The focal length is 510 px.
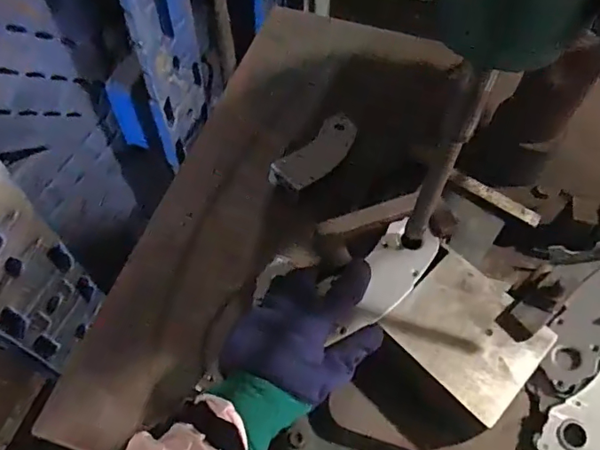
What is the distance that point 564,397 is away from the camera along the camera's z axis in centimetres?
49.8

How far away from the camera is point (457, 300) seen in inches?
19.36

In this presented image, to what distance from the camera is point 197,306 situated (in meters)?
0.637

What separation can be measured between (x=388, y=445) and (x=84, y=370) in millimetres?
352

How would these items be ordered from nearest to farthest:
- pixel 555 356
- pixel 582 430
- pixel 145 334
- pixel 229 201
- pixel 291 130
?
pixel 582 430 → pixel 555 356 → pixel 145 334 → pixel 229 201 → pixel 291 130

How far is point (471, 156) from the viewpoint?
0.611 m

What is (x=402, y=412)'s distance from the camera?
515mm

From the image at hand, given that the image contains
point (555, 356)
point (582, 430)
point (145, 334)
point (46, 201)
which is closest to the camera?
point (582, 430)

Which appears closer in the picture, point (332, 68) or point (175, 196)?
point (175, 196)

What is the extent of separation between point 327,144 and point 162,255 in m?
0.284

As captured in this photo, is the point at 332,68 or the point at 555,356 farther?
the point at 332,68

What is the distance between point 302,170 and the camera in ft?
2.340

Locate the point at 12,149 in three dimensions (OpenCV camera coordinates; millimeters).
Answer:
(-429, -115, 771)

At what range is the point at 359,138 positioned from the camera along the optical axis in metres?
0.766

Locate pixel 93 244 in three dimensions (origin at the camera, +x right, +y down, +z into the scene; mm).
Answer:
(-422, 37, 1063)

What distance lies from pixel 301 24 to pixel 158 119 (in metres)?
0.308

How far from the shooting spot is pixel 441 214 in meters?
0.511

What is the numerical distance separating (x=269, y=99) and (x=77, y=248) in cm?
50.8

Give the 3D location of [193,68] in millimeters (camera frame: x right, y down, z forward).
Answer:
(-200, -297, 948)

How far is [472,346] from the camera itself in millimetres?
475

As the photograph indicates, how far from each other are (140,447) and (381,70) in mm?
639

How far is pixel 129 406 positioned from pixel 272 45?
580mm

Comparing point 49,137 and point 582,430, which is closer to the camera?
point 582,430
